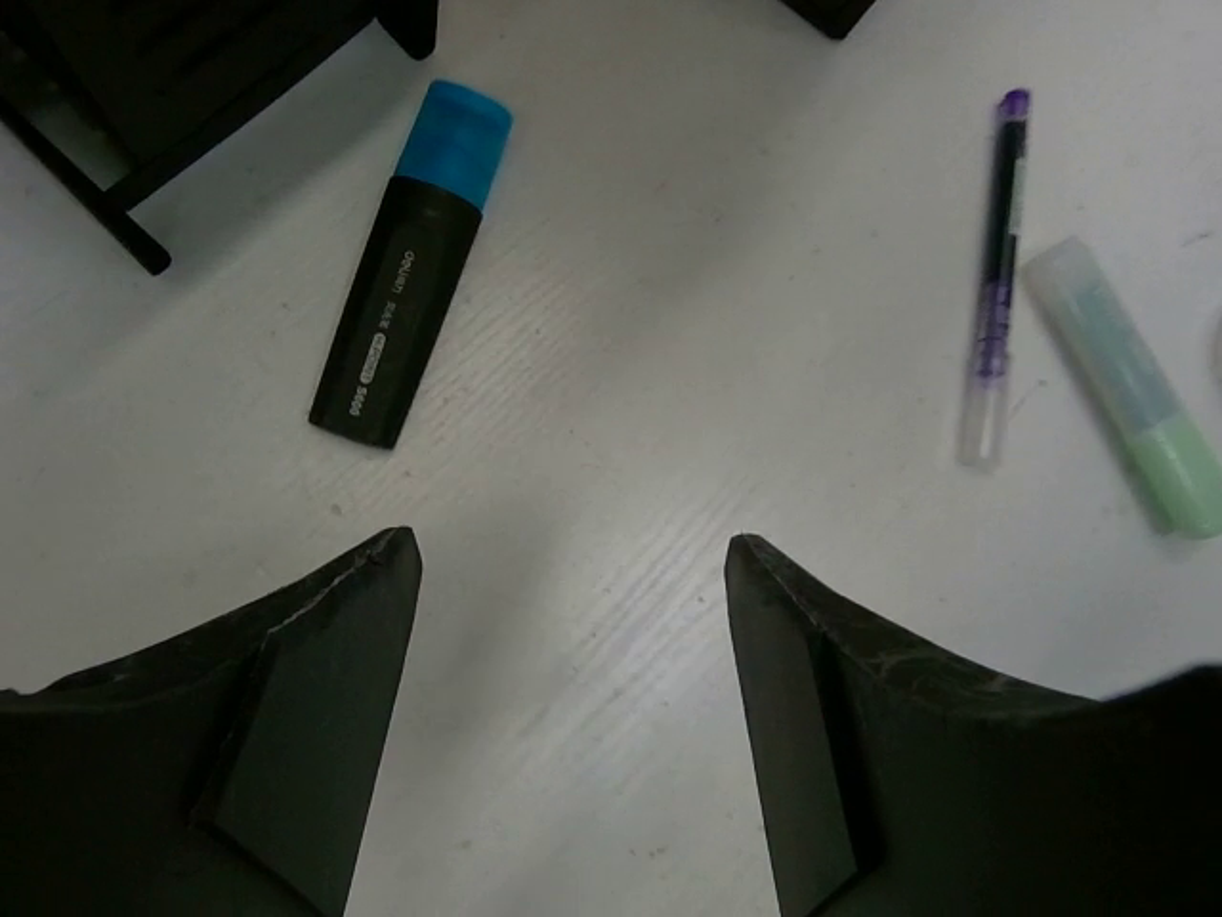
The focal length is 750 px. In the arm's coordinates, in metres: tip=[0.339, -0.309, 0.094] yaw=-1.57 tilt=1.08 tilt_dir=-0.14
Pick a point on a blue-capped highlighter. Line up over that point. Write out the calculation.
Blue-capped highlighter: pixel (434, 199)
Spot straight below the gripper: (515, 564)
Error right in the picture: about -0.028 m
Error up in the picture: about 0.098 m
Picture right, in the arm's axes = (cos(yaw), sin(yaw)) = (cos(-1.57), sin(-1.57)) = (0.001, -1.000)
Picture up, in the arm's axes = (-sin(yaw), cos(yaw)) = (1.000, 0.001)
Move = error right * picture right + error up * picture up = -0.028 * (0.001, -1.000) + 0.098 * (1.000, 0.001) = (0.098, 0.028) m
Target = tip + move = (0.339, -0.309) + (0.098, 0.028) = (0.437, -0.281) m
Length of the move = sqrt(0.098^2 + 0.028^2) = 0.102 m
Lined up already (within 0.02 m)? 0.102 >= 0.02, so no
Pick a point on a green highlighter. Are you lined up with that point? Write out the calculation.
Green highlighter: pixel (1173, 457)
Spot straight below the gripper: (515, 564)
Error right in the picture: about 0.230 m
Error up in the picture: about 0.040 m
Picture right, in the arm's axes = (cos(yaw), sin(yaw)) = (cos(-1.57), sin(-1.57)) = (0.001, -1.000)
Picture up, in the arm's axes = (-sin(yaw), cos(yaw)) = (1.000, 0.001)
Move = error right * picture right + error up * picture up = 0.230 * (0.001, -1.000) + 0.040 * (1.000, 0.001) = (0.040, -0.230) m
Target = tip + move = (0.339, -0.309) + (0.040, -0.230) = (0.379, -0.539) m
Length of the move = sqrt(0.040^2 + (-0.230)^2) = 0.233 m
Lined up (within 0.02 m)? 0.233 >= 0.02, so no
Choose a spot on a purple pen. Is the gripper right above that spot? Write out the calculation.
Purple pen: pixel (986, 405)
Spot straight below the gripper: (515, 564)
Error right in the picture: about 0.162 m
Error up in the picture: about 0.056 m
Picture right, in the arm's axes = (cos(yaw), sin(yaw)) = (cos(-1.57), sin(-1.57)) = (0.001, -1.000)
Picture up, in the arm's axes = (-sin(yaw), cos(yaw)) = (1.000, 0.001)
Move = error right * picture right + error up * picture up = 0.162 * (0.001, -1.000) + 0.056 * (1.000, 0.001) = (0.056, -0.162) m
Target = tip + move = (0.339, -0.309) + (0.056, -0.162) = (0.395, -0.471) m
Length of the move = sqrt(0.056^2 + (-0.162)^2) = 0.171 m
Lined up (within 0.02 m)? 0.171 >= 0.02, so no
